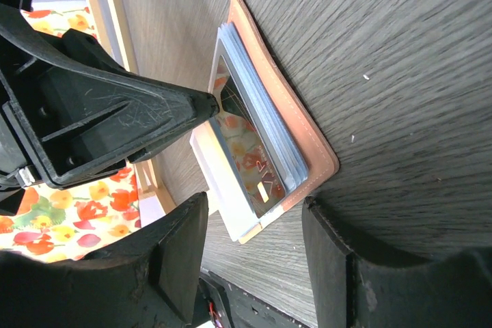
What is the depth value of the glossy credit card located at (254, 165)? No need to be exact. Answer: 165mm
